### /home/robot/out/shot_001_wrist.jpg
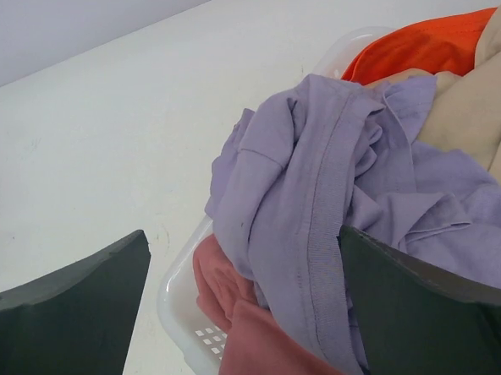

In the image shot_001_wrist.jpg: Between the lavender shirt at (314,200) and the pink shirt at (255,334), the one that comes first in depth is the lavender shirt.
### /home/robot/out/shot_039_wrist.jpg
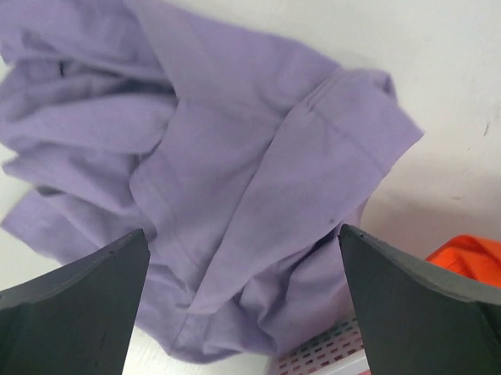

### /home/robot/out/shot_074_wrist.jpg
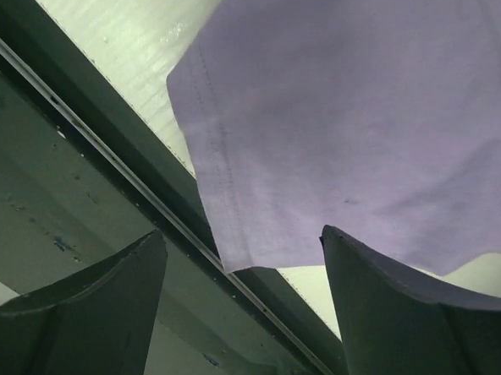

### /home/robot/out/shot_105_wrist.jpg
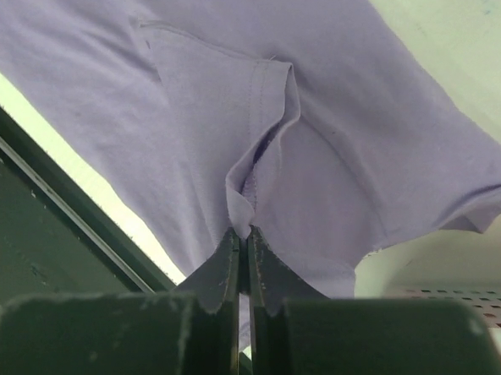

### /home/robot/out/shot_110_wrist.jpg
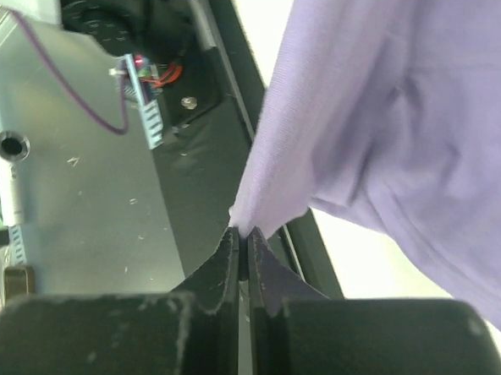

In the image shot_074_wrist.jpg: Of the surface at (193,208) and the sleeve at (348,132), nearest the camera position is the sleeve at (348,132).
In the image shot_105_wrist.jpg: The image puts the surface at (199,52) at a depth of 22.9 cm.
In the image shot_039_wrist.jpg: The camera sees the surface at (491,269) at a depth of 20.5 cm.
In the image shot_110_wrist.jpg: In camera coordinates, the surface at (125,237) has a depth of 41.4 cm.
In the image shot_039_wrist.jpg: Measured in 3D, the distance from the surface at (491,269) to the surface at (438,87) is 18.2 cm.
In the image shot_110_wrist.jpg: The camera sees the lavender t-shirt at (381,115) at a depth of 27.3 cm.
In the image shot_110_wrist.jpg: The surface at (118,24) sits 29.2 cm from the camera.
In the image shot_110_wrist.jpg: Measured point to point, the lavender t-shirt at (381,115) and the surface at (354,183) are 6.0 cm apart.
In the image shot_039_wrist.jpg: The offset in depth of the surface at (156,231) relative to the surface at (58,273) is 19.1 cm.
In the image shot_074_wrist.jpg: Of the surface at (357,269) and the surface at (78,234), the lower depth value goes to the surface at (357,269).
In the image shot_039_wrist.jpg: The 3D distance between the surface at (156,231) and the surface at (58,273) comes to 19.3 cm.
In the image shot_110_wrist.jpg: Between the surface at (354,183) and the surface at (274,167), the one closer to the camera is the surface at (274,167).
